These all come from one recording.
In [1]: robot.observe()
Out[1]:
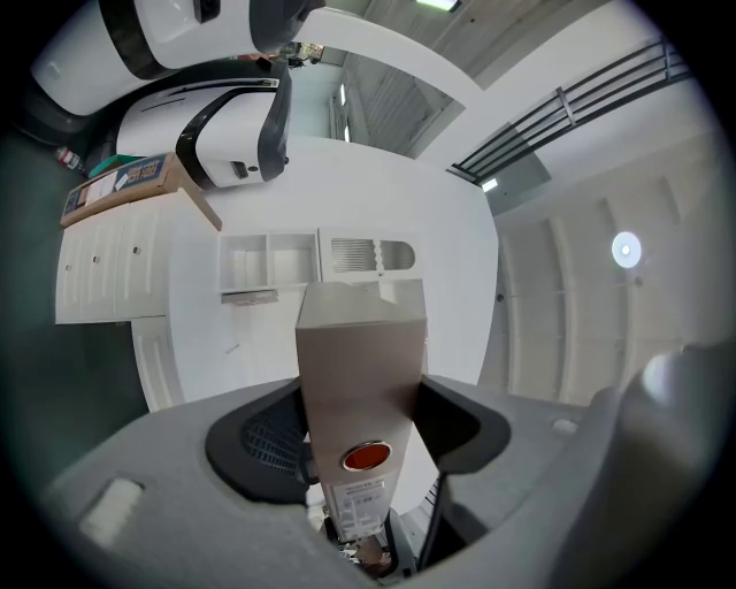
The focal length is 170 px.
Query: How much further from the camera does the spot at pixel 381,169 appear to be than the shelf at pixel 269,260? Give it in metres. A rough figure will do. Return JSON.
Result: {"result_m": 0.6}
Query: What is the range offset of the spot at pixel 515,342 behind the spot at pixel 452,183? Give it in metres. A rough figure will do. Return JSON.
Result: {"result_m": 1.9}
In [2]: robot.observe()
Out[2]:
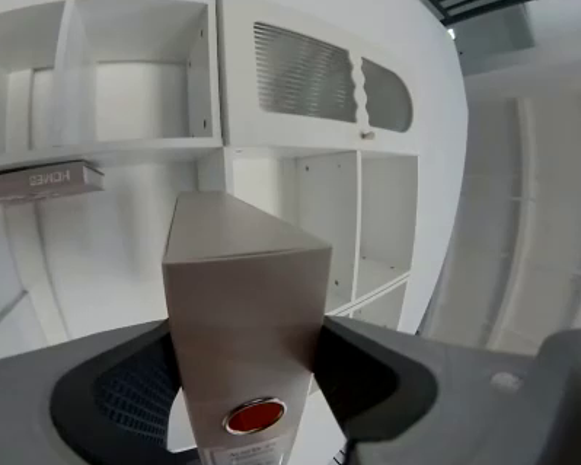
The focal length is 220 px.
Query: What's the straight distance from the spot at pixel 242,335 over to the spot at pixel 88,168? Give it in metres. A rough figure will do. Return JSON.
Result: {"result_m": 0.4}
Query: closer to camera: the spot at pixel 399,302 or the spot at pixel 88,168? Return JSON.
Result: {"result": "spot at pixel 88,168"}
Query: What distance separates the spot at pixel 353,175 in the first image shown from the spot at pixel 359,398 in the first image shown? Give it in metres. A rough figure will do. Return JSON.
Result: {"result_m": 1.6}
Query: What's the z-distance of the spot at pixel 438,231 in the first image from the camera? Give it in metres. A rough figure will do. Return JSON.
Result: {"result_m": 1.6}
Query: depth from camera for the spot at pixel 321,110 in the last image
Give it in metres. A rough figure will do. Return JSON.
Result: {"result_m": 0.4}
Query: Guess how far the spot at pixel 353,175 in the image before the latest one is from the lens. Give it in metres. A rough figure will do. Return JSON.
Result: {"result_m": 1.3}
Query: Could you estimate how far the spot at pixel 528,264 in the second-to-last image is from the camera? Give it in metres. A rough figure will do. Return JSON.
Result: {"result_m": 3.3}
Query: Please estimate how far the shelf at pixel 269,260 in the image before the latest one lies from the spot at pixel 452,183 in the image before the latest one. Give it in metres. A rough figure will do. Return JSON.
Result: {"result_m": 2.3}
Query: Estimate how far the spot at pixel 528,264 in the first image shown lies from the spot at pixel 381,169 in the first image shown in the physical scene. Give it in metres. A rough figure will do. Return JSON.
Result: {"result_m": 4.3}
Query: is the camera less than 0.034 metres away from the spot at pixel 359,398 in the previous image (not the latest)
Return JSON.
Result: {"result": false}
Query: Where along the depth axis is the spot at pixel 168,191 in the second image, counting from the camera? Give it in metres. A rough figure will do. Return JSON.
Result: {"result_m": 0.5}
